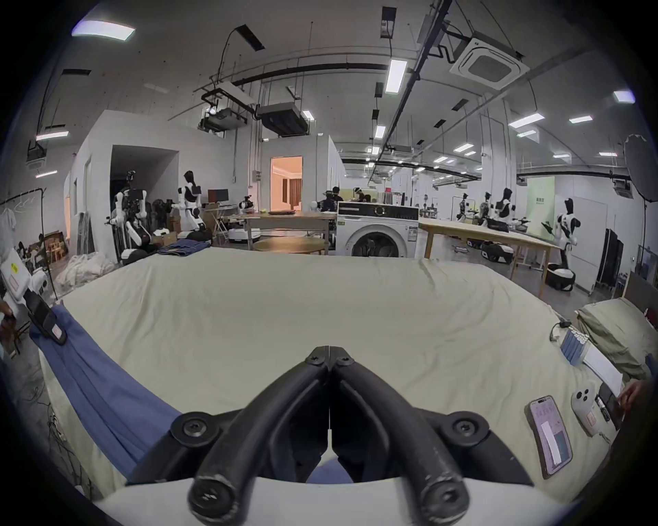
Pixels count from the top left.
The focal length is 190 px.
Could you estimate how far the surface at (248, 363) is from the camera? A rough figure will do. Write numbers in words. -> Thirty centimetres
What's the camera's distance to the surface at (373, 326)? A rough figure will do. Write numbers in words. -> Forty-two centimetres
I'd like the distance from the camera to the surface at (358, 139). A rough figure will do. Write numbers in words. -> Seven hundred twenty-seven centimetres
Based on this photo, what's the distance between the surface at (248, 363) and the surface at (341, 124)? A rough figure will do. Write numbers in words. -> Nine hundred thirteen centimetres
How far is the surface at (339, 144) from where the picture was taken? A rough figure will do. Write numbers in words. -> Seven hundred fifty-six centimetres
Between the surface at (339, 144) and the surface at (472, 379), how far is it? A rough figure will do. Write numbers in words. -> Nine hundred eleven centimetres
